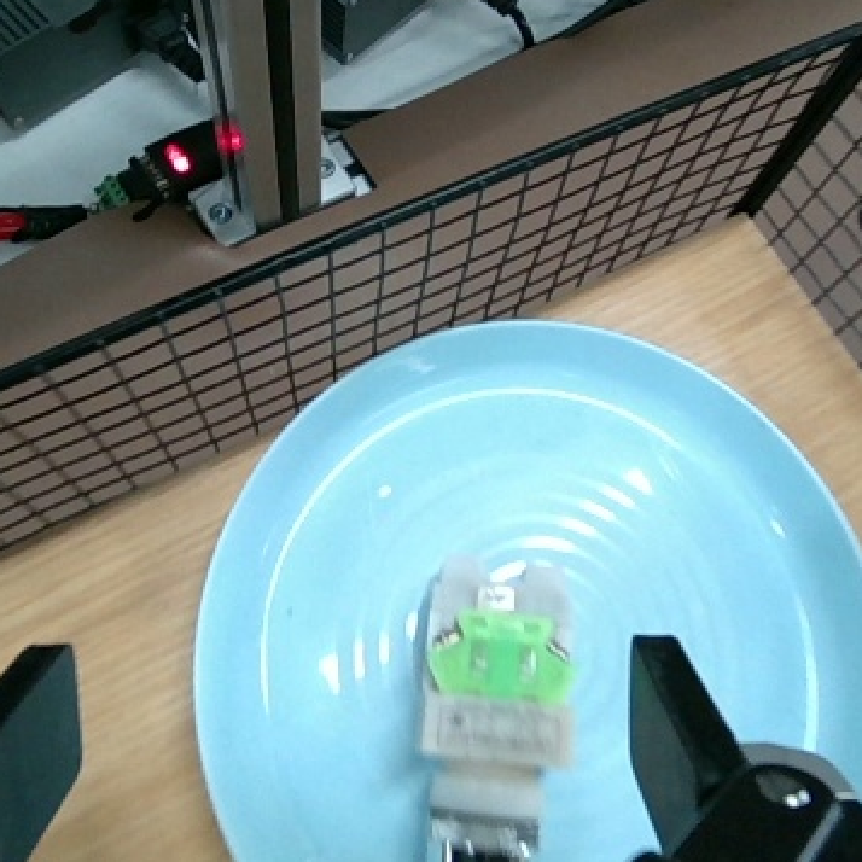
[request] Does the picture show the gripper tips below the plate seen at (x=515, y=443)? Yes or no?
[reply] yes
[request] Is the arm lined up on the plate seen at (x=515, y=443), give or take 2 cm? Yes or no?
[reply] no
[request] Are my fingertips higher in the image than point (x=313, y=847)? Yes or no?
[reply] yes
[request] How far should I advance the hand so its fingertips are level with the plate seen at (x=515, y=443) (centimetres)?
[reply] 11.9 cm
